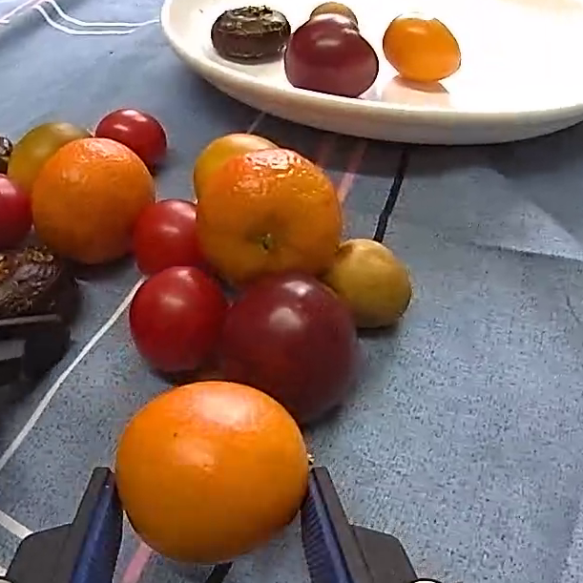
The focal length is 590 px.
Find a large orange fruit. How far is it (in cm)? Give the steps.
Location: (211, 468)
Edge pixels: (122, 505), (301, 434)
Size in the image = sqrt((301 - 122)**2 + (505 - 434)**2) = 193 px
Physical size ~ 3.7 cm
Depth = focal length * physical size / size in the image = 590 * 3.7 / 193 = 11.3 cm
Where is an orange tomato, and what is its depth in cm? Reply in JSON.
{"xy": [418, 45], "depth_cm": 23.0}
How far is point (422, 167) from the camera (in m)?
0.219
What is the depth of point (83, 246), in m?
0.195
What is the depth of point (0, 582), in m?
0.075
